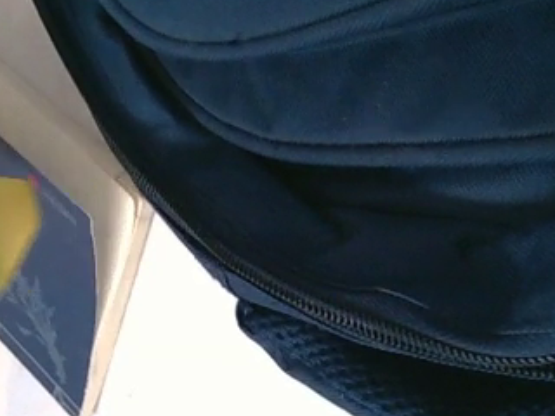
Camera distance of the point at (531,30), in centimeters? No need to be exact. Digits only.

12

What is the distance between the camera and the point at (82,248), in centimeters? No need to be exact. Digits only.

28

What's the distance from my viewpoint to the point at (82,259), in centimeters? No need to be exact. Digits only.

28

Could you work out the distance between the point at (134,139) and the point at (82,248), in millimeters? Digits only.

99

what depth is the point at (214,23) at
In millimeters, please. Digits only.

162

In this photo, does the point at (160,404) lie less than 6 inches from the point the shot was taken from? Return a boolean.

false

